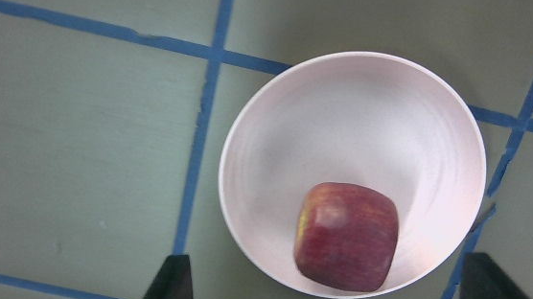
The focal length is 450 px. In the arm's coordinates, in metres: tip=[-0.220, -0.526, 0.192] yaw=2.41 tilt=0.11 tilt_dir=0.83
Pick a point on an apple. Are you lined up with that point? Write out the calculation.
Apple: at (347, 224)
Where the gripper would land: (313, 129)
Offset right in the image ≈ 0.020 m
Offset up in the image ≈ -0.046 m
Image right, in the arm's axes = (cos(yaw), sin(yaw)) = (cos(2.41), sin(2.41)) = (-0.744, 0.668)
Image up, in the arm's axes = (-sin(yaw), cos(yaw)) = (-0.668, -0.744)
Move = offset right * image right + offset up * image up = 0.020 * (-0.744, 0.668) + (-0.046) * (-0.668, -0.744) = (0.016, 0.048) m
New position = tip + move = (-0.220, -0.526) + (0.016, 0.048) = (-0.204, -0.478) m
Length of the move = sqrt(0.016^2 + 0.048^2) = 0.051 m
Lined up (within 0.02 m)? 0.051 >= 0.02, so no
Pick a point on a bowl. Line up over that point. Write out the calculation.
Bowl: at (366, 119)
Where the gripper would land: (313, 129)
Offset right in the image ≈ 0.041 m
Offset up in the image ≈ 0.007 m
Image right, in the arm's axes = (cos(yaw), sin(yaw)) = (cos(2.41), sin(2.41)) = (-0.744, 0.668)
Image up, in the arm's axes = (-sin(yaw), cos(yaw)) = (-0.668, -0.744)
Move = offset right * image right + offset up * image up = 0.041 * (-0.744, 0.668) + 0.007 * (-0.668, -0.744) = (-0.035, 0.022) m
New position = tip + move = (-0.220, -0.526) + (-0.035, 0.022) = (-0.255, -0.504) m
Length of the move = sqrt((-0.035)^2 + 0.022^2) = 0.041 m
Lined up to begin with (within 0.02 m)? 0.041 >= 0.02, so no
